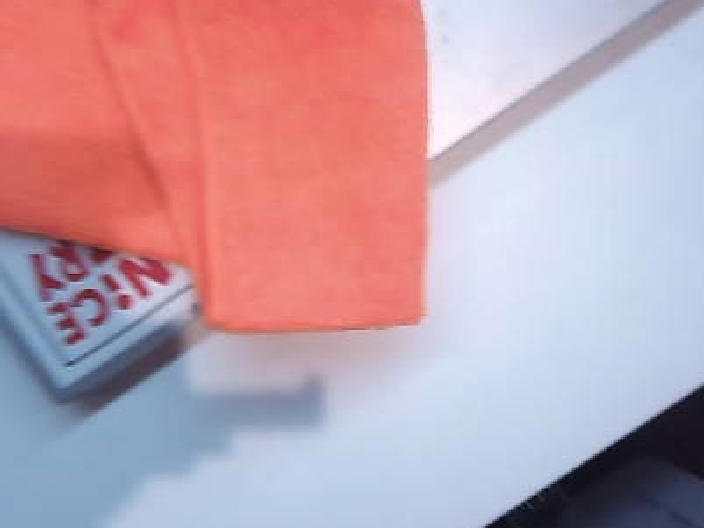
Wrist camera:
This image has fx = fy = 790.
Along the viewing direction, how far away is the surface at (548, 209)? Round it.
13 inches.
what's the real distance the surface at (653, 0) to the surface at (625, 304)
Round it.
5 inches.
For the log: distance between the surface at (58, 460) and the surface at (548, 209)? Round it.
9 inches.
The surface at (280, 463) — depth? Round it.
13 inches.
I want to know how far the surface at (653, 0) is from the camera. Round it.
12 inches.
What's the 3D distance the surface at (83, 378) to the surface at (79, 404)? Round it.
1 inch.
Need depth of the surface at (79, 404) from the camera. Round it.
13 inches.
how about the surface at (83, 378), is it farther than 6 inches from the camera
Yes.
